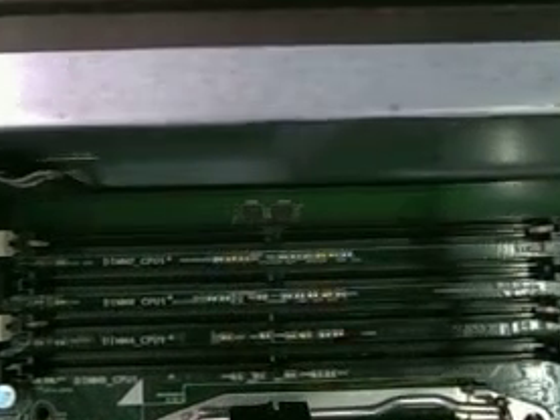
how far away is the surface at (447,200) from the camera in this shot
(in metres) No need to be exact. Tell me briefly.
0.22 metres.

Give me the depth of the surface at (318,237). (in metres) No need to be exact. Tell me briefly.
The surface at (318,237) sits about 0.22 metres away.

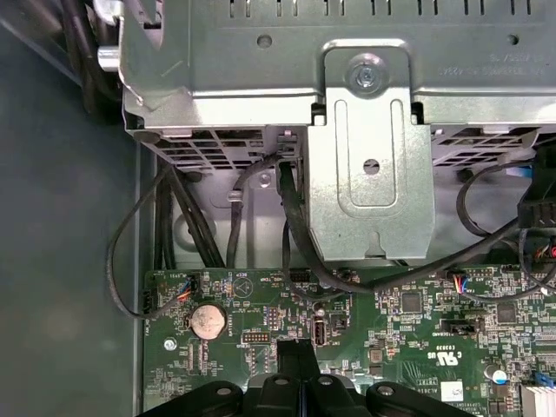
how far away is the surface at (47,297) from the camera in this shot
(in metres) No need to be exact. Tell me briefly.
0.13 metres.

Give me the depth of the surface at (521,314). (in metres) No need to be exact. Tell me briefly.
The surface at (521,314) sits about 0.21 metres away.

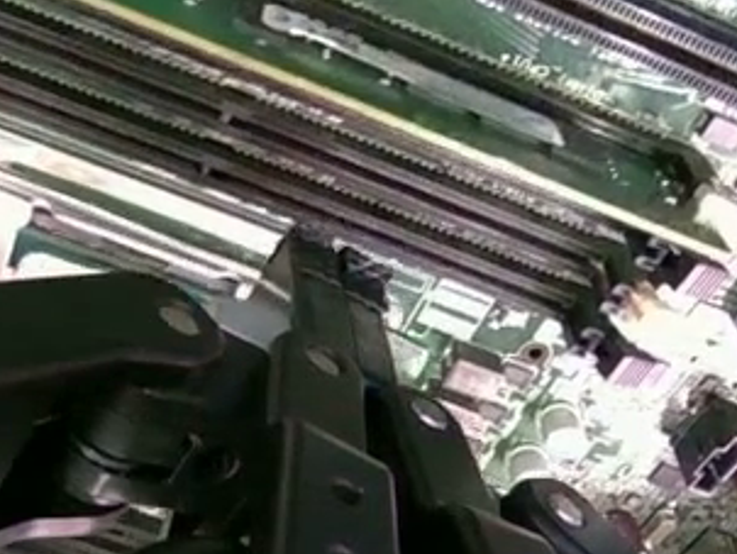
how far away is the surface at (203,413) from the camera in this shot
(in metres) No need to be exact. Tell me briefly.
0.11 metres.

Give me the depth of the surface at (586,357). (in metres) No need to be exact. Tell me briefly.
The surface at (586,357) sits about 0.19 metres away.

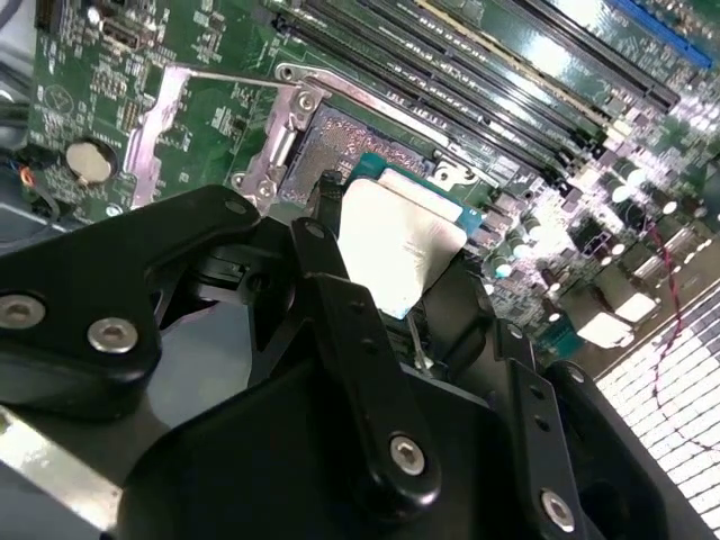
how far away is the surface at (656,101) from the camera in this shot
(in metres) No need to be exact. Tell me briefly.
0.18 metres.

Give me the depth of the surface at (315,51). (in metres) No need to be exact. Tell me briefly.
The surface at (315,51) sits about 0.18 metres away.

